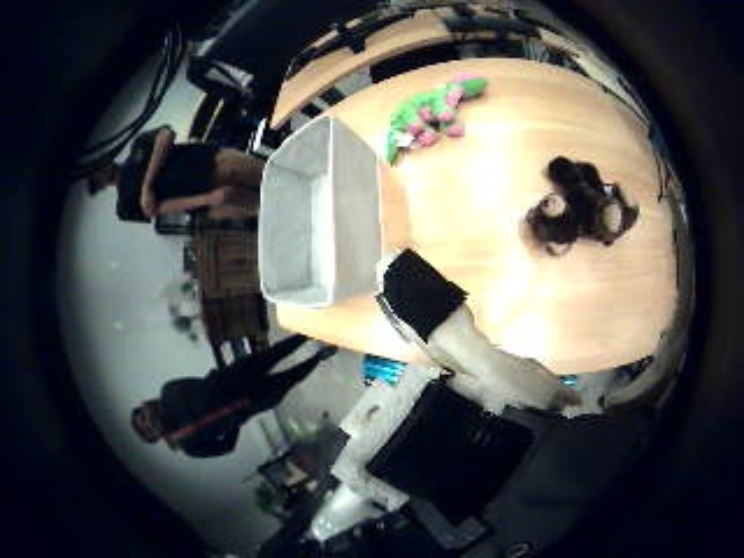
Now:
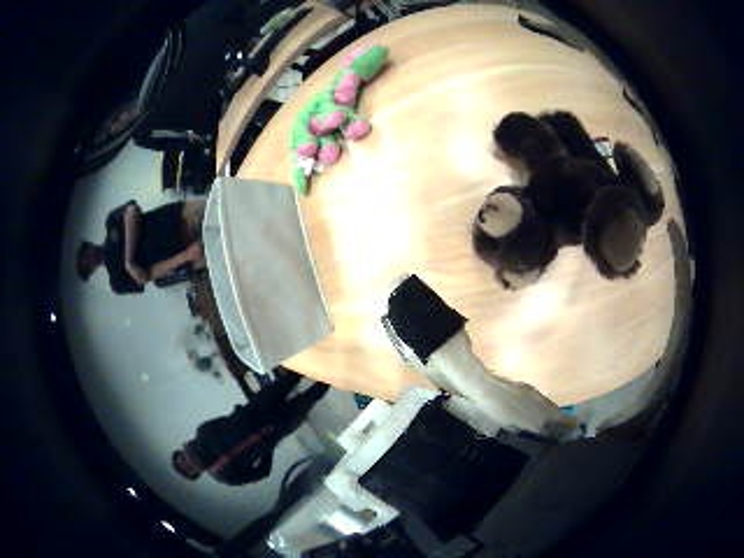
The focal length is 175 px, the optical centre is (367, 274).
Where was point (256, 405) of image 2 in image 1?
[237, 372]
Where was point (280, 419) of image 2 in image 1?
[258, 394]
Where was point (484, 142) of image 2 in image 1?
[539, 168]
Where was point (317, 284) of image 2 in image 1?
[381, 241]
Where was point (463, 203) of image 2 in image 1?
[521, 202]
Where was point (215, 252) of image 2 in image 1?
[271, 189]
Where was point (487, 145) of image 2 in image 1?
[540, 170]
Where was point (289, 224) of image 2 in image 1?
[371, 182]
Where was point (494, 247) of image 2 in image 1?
[545, 225]
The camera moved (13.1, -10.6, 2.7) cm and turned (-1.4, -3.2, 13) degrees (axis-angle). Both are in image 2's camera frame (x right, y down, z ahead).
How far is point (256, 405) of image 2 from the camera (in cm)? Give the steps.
Same point in image 1: (237, 372)
Lens distortion: too large to triangulate
Depth ~ 86.8 cm
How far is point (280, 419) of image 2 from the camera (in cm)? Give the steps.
Same point in image 1: (258, 394)
Lens distortion: too large to triangulate
Depth ~ 87.8 cm
